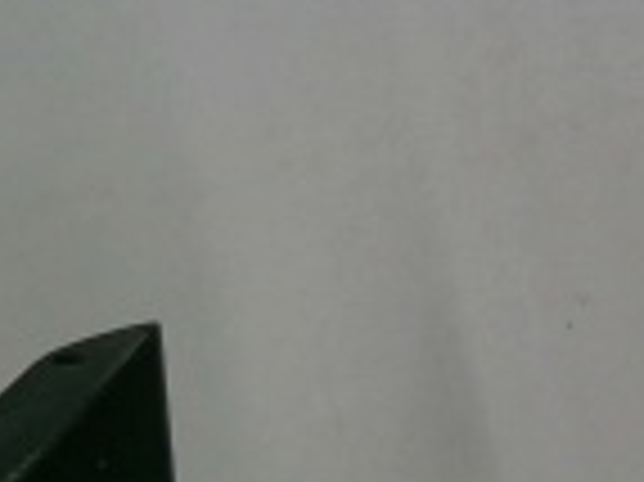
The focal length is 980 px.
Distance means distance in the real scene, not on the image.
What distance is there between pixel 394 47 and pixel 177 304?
0.262ft

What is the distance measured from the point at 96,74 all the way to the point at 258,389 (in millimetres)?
85

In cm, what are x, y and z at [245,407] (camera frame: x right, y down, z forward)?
(-1.7, 3.8, 22.1)

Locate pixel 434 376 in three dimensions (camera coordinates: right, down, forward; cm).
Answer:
(2.6, 3.1, 21.9)

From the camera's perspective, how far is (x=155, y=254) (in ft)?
0.76

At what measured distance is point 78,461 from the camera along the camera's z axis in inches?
3.22

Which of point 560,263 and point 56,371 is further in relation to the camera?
point 560,263

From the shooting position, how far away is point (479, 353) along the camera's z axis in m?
0.22

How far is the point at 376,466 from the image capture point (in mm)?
215

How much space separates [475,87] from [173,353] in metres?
0.09

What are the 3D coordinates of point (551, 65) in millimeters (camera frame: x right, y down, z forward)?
(56, -42, 236)

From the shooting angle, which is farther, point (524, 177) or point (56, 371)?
point (524, 177)

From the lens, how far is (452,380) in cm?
21.9

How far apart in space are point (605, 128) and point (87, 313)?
12.8cm

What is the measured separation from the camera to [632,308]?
22.0cm

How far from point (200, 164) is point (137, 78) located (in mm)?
26

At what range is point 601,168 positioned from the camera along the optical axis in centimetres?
22.9

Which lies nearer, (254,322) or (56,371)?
(56,371)

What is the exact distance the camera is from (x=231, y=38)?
0.24m

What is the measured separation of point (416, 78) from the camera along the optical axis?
9.36 inches
